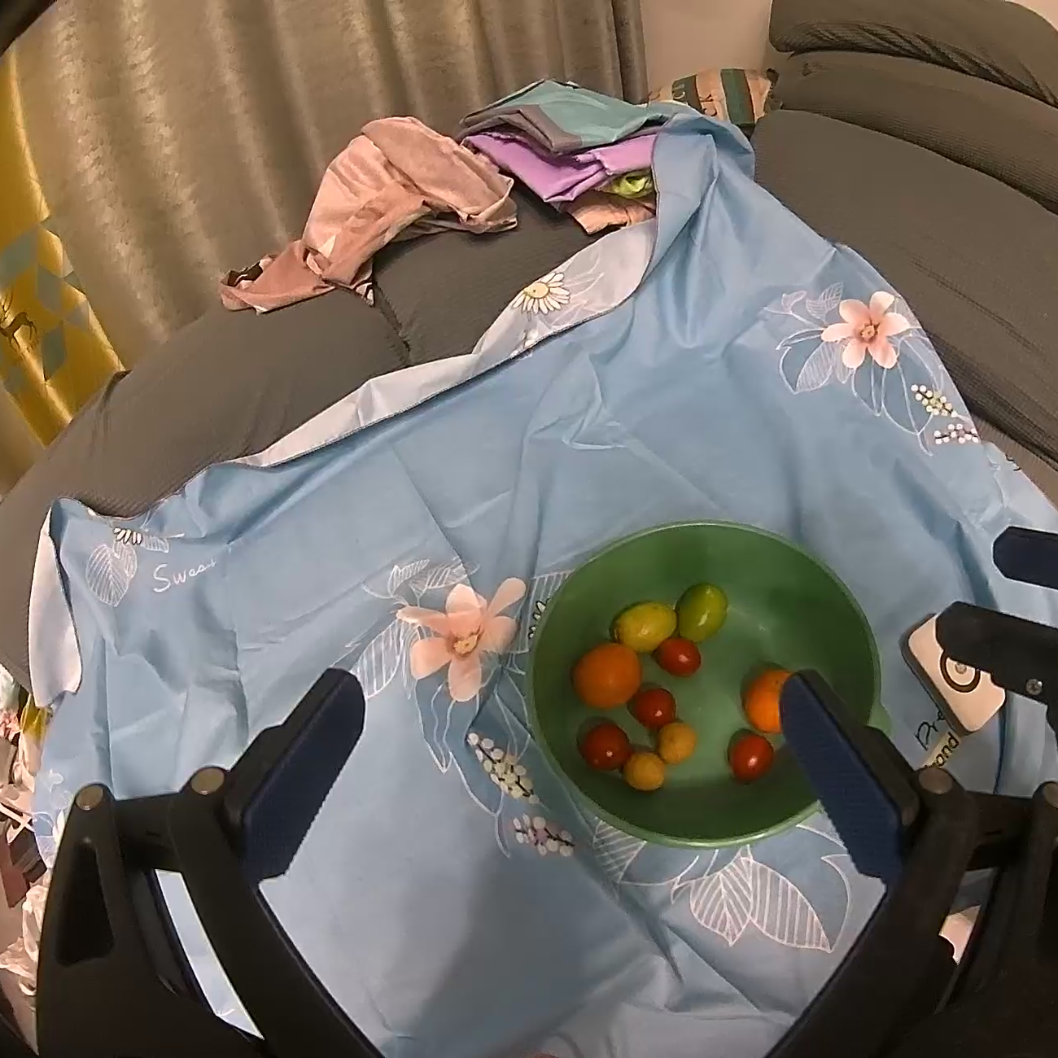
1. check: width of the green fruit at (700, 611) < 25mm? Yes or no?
no
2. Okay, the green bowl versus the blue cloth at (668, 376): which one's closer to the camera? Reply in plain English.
Measured from the camera, the closer of the green bowl and the blue cloth at (668, 376) is the green bowl.
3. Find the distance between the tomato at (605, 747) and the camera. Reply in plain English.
The range from the camera to the tomato at (605, 747) is 290mm.
